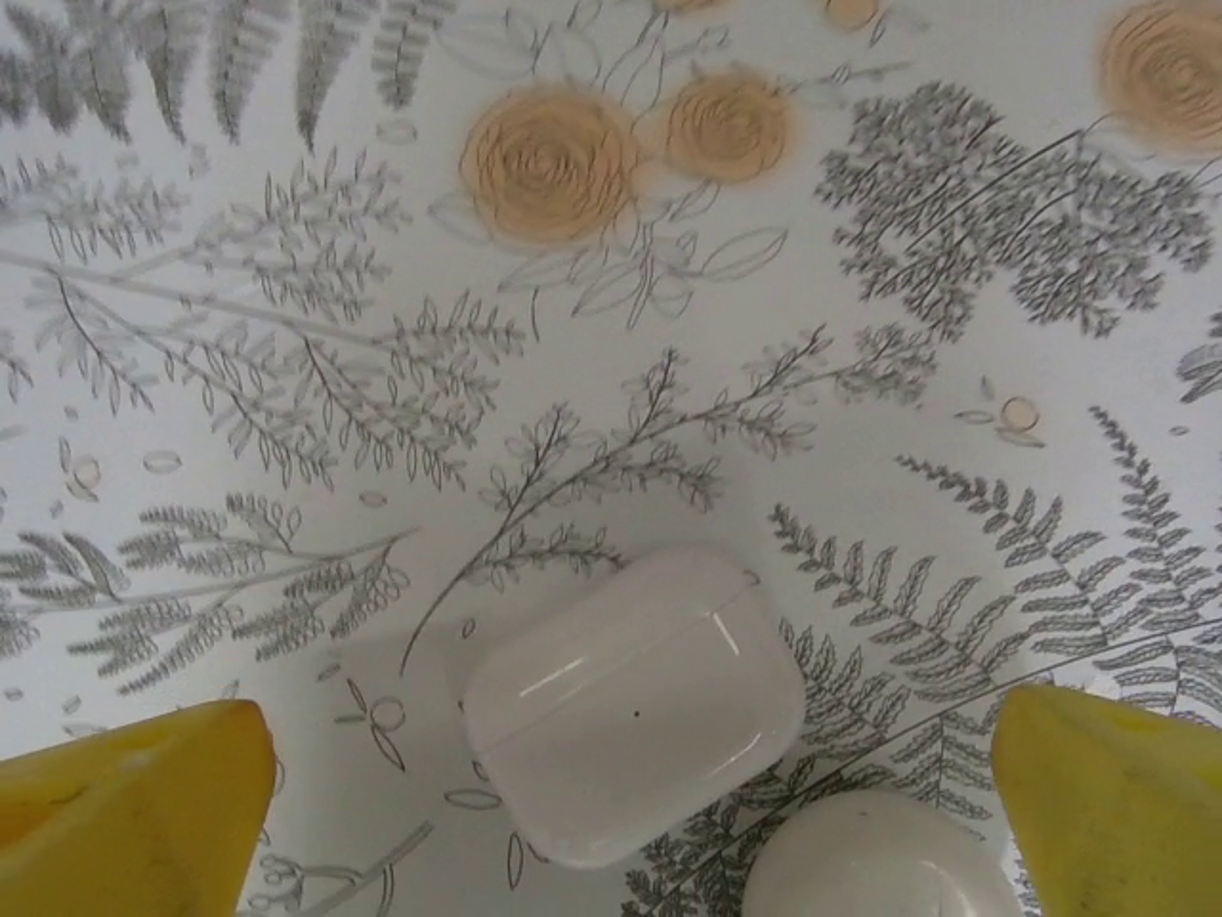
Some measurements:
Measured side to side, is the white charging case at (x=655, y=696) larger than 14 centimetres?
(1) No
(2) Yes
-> 1
